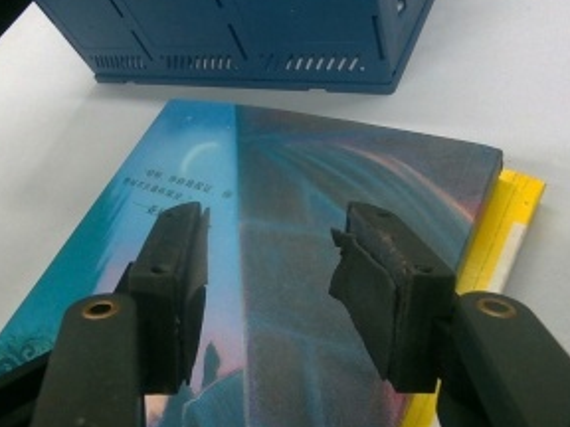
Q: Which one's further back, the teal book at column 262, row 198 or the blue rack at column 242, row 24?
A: The blue rack
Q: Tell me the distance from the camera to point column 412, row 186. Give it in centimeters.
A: 15.9 cm
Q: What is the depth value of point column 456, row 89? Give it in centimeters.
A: 22.1 cm
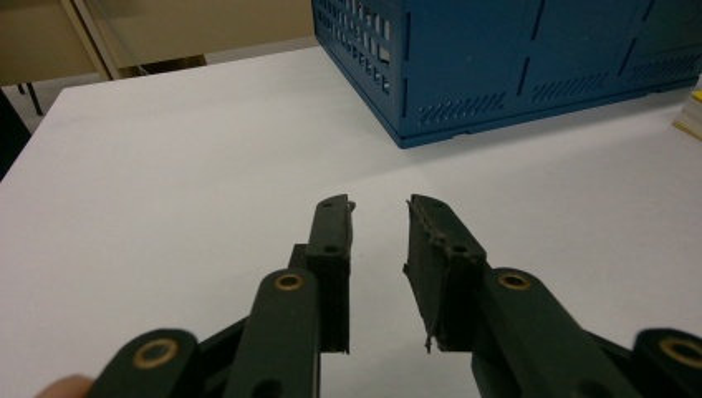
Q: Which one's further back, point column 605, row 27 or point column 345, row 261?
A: Point column 605, row 27
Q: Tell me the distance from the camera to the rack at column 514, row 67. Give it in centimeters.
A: 22.5 cm
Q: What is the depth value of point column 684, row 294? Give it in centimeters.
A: 14.8 cm
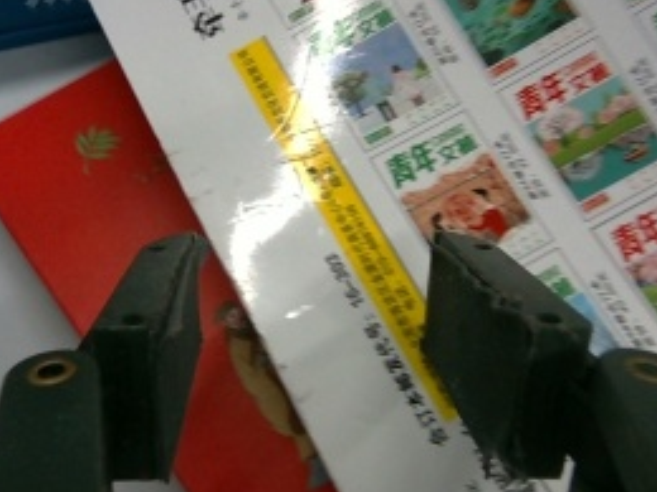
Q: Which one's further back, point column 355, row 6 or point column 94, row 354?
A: Point column 355, row 6
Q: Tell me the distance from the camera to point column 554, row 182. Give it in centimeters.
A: 14.8 cm
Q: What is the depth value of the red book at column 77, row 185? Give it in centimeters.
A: 14.2 cm
